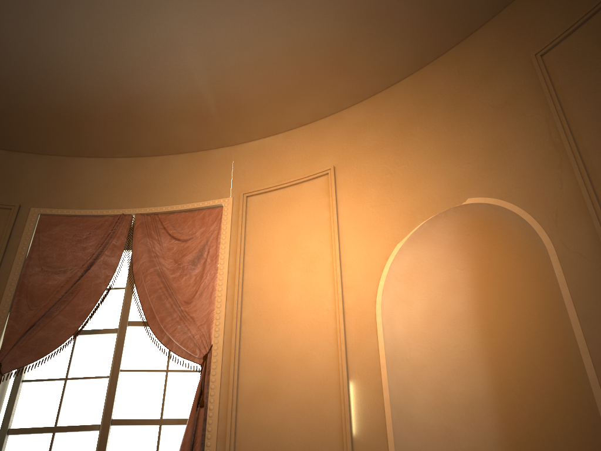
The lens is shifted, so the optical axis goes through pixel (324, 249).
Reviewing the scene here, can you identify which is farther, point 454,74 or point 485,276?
point 454,74

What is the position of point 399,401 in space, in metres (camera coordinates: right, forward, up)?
(0.38, 2.59, -0.76)

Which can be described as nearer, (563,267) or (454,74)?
(563,267)

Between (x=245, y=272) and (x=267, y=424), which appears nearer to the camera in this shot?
(x=267, y=424)

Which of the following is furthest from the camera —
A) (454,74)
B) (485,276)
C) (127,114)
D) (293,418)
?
(127,114)

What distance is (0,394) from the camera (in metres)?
3.21

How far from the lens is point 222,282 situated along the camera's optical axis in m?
3.30

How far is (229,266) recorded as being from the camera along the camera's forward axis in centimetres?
336

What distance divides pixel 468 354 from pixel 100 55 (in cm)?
282

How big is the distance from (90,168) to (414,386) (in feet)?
9.36

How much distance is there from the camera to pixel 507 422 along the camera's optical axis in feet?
8.55

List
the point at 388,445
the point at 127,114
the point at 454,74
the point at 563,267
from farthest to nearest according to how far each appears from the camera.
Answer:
the point at 127,114 → the point at 454,74 → the point at 388,445 → the point at 563,267

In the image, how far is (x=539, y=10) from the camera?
2.82 meters

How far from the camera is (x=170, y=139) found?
3.84m

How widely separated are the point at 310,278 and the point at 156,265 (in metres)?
1.11

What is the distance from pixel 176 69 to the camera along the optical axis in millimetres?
3317

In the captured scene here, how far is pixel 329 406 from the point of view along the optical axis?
267 cm

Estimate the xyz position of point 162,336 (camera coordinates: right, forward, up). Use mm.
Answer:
(-1002, 3213, -535)

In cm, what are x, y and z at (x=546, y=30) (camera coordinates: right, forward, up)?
(117, 274, 115)

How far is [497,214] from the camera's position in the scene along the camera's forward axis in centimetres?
270

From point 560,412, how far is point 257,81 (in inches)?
103

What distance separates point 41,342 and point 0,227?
938mm

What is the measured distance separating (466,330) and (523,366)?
36 centimetres
